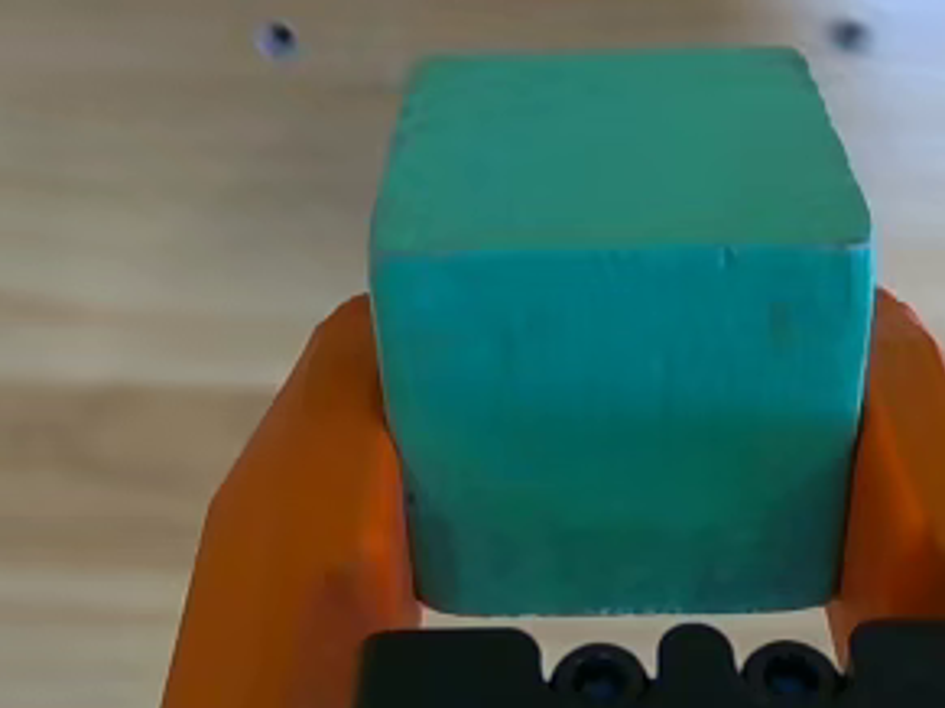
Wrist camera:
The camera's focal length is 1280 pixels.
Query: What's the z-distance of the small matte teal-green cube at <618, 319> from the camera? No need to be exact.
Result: roughly 10 cm
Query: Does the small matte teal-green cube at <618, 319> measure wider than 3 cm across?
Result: yep
